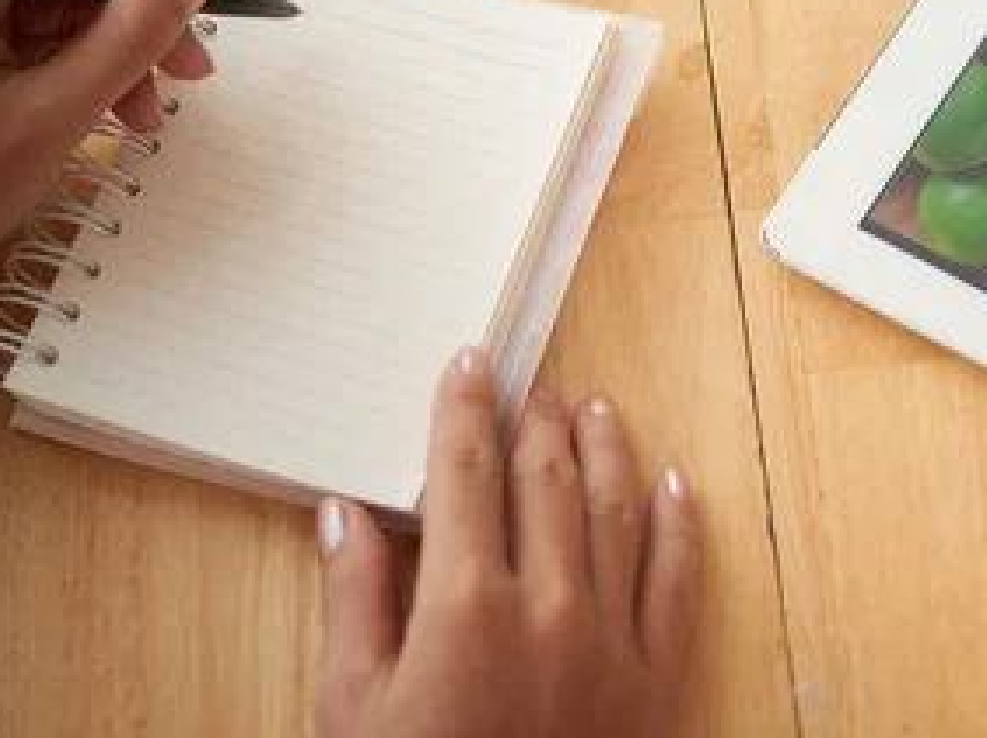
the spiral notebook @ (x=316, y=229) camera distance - 80 centimetres
